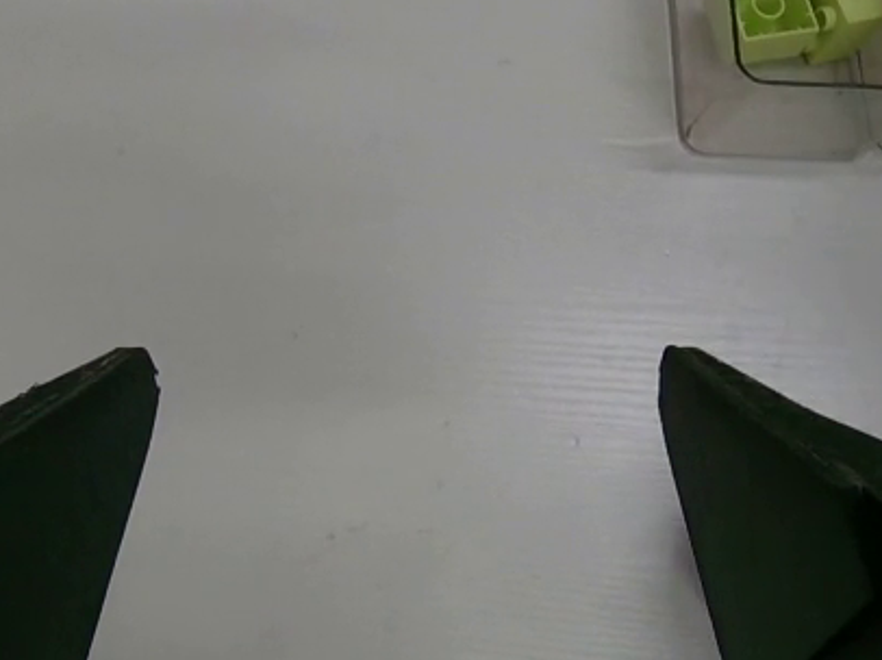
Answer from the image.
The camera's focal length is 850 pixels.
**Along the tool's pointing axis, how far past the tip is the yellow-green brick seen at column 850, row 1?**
20 centimeters forward.

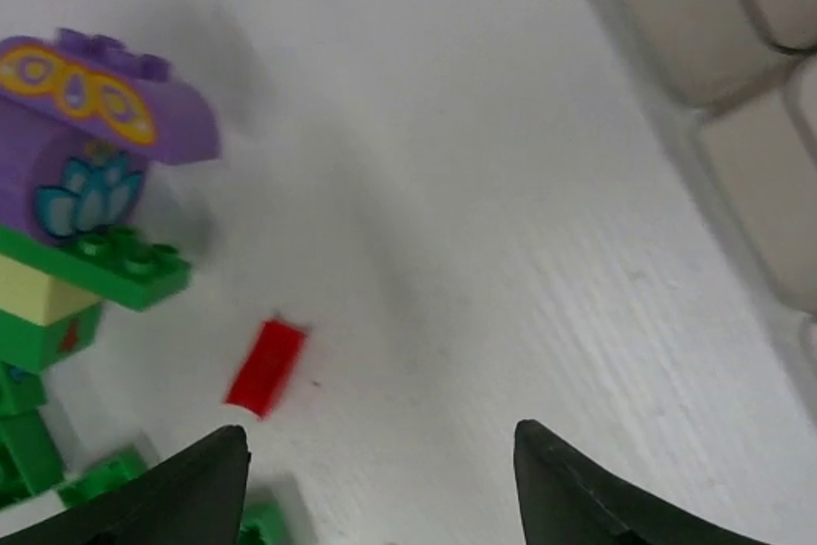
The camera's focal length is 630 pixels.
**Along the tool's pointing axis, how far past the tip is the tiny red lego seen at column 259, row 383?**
6 centimeters forward.

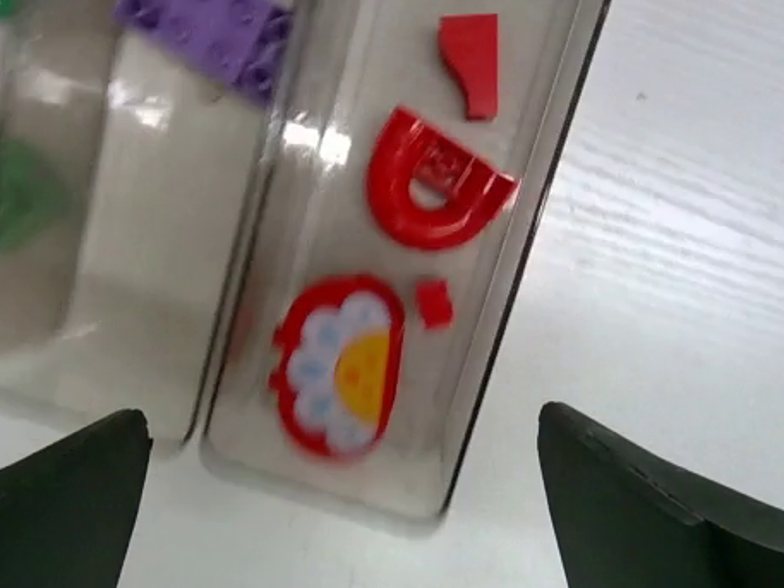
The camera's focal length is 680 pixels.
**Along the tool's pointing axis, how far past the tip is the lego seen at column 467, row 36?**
14 centimeters forward.

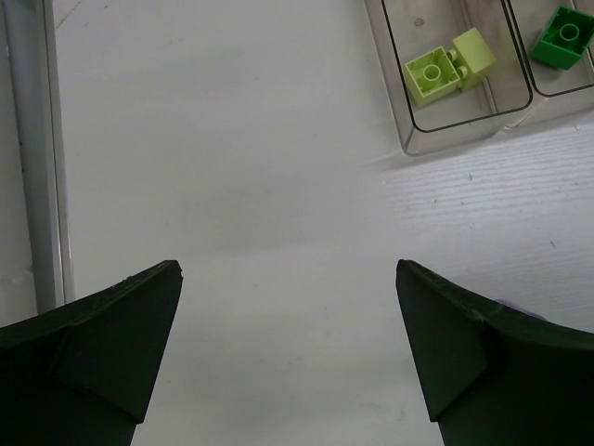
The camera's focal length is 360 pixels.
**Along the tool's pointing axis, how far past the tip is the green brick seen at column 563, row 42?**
19 centimeters forward.

